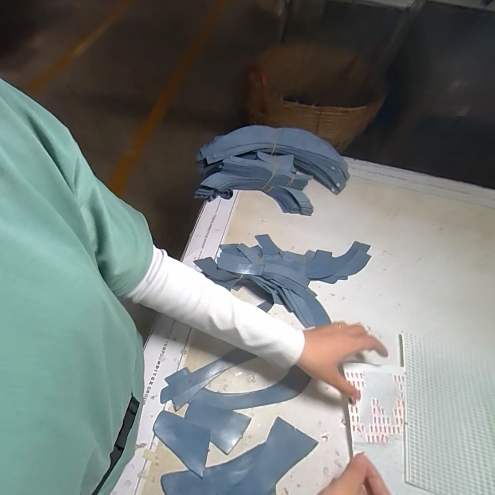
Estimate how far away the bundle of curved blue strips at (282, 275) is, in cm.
50.4
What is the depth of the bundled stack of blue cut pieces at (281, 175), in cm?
63.7
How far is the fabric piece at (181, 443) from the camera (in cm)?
38.6
